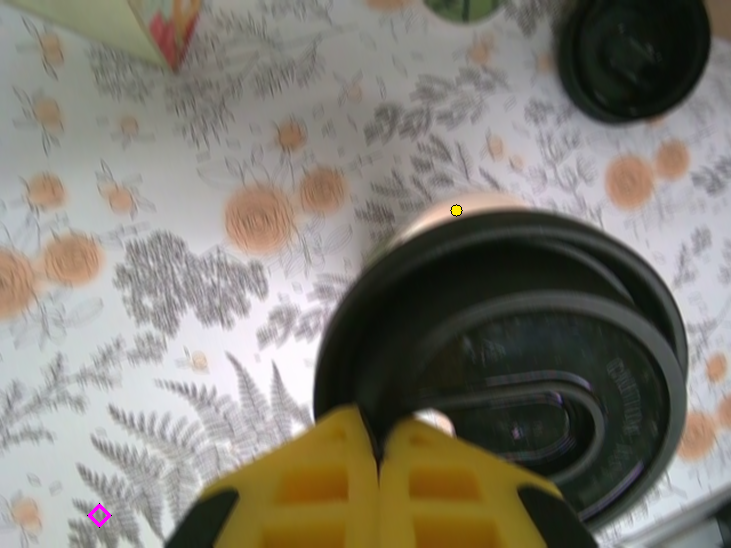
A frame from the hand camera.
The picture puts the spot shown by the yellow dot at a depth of 17.9 centimeters.
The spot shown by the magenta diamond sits 25.8 centimeters from the camera.
